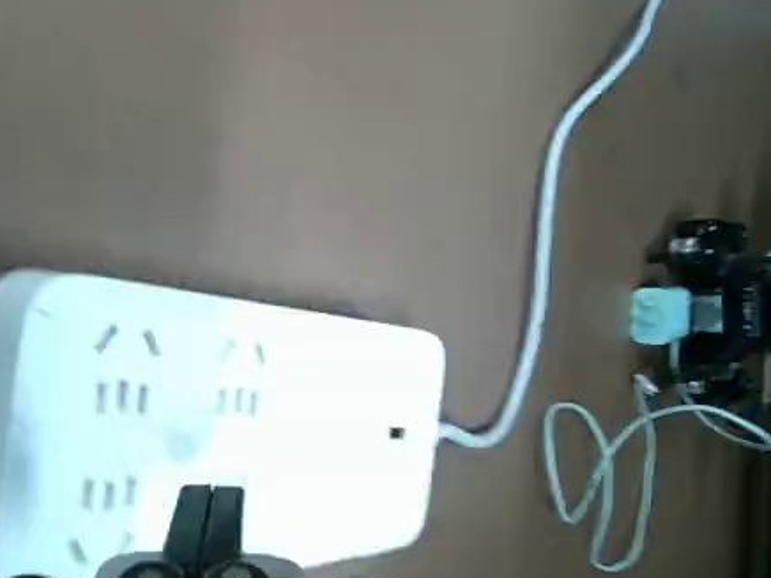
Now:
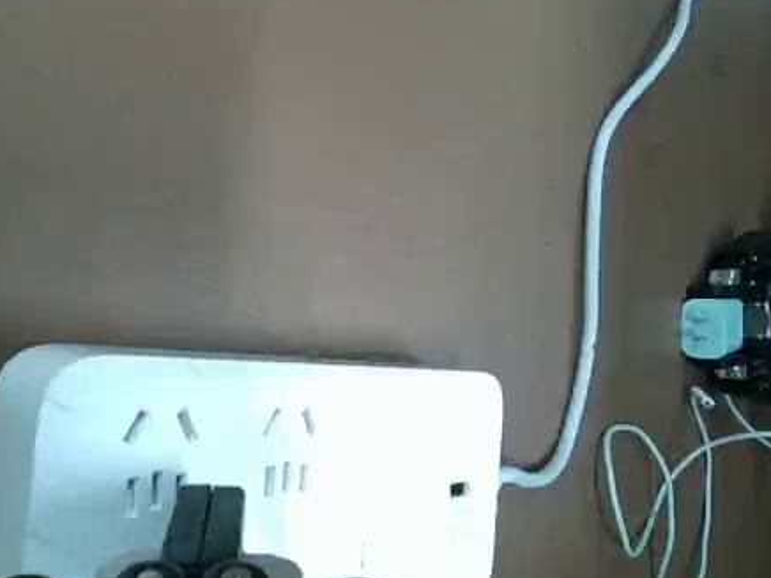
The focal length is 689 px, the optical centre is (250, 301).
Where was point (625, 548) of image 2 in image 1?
[561, 516]
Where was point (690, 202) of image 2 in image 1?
[644, 200]
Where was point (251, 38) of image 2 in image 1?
[229, 15]
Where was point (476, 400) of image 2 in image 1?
[417, 355]
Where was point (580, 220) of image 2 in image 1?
[534, 207]
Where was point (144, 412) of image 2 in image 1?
[114, 327]
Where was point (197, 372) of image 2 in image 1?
[162, 299]
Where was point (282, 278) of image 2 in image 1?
[246, 233]
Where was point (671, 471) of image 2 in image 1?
[610, 444]
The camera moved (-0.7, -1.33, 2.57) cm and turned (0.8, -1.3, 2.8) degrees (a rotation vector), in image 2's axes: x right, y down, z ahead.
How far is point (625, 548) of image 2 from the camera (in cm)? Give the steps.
Same point in image 1: (561, 516)
Lens distortion: small
Corrected for the turn = (561, 516) rotated by (-0.8, 1.3, -2.8) degrees = (592, 513)
Parallax in y = 513 - 548 = -35 px
Pixels from centre = 513 - 301 = 212 px
Depth = (focal length * move down - pixels from centre * move ahead) / parallax = (689 * (-1.33) - 212 * 2.57) / (-35) = (-916.37 - 544.84) / (-35) = -1461.21 / (-35) = 41.7 cm
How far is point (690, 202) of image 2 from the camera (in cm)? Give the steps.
Same point in image 1: (644, 200)
Lens distortion: small
Corrected for the turn = (644, 200) rotated by (-0.8, 1.3, -2.8) degrees = (659, 189)
Parallax in x = 659 - 690 = -31 px
Pixels from centre = 659 - 250 = 409 px
Depth = (focal length * move right - pixels from centre * move ahead) / parallax = (689 * (-0.7) - 409 * 2.57) / (-31) = (-482.3 - 1051.13) / (-31) = -1533.43 / (-31) = 49.5 cm
